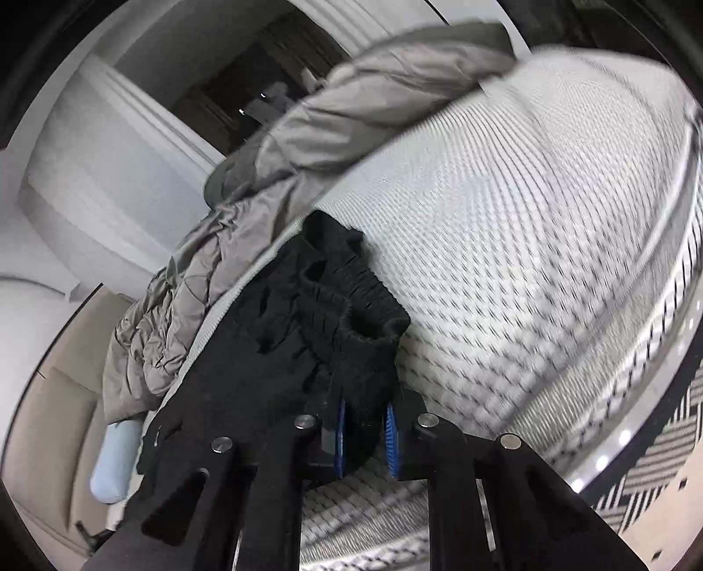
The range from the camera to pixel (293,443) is 2.8 inches.
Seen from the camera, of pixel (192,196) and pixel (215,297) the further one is pixel (192,196).
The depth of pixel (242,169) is 24.5 inches.
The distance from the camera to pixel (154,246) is 57.6 inches.
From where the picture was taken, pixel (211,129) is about 96.9 inches away.
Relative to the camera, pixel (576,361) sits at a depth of 3.8 inches.
